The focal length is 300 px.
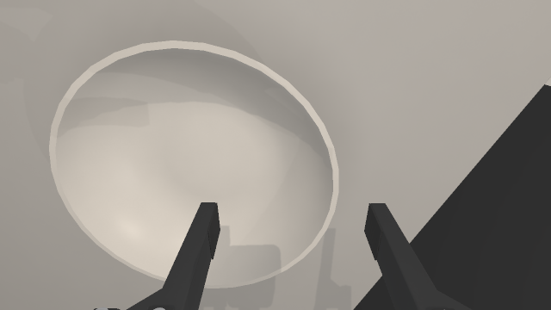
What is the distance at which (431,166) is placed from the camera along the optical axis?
0.621ft

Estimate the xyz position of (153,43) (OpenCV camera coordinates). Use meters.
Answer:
(-0.050, -0.046, 0.122)

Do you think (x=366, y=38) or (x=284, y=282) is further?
(x=284, y=282)

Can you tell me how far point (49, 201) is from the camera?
0.682 ft

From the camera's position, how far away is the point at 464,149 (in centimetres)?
18.3

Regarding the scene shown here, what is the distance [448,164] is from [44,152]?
25.9 cm

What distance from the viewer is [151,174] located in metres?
0.190

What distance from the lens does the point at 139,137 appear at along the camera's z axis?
177 millimetres

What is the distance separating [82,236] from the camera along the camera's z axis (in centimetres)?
22.2

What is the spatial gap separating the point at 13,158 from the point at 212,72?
0.151 metres

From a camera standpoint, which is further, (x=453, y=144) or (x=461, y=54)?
(x=453, y=144)

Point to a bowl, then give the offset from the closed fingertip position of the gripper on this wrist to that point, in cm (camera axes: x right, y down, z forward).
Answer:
(190, 151), offset (-6.0, -2.8, 5.6)

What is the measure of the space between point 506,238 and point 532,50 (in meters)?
0.488

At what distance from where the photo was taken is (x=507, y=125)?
0.176 meters

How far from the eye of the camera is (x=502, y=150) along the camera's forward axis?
0.586 meters

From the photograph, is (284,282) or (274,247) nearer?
(274,247)

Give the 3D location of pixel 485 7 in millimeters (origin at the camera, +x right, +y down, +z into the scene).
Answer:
(105, -74, 148)

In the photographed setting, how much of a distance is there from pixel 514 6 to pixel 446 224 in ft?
1.992
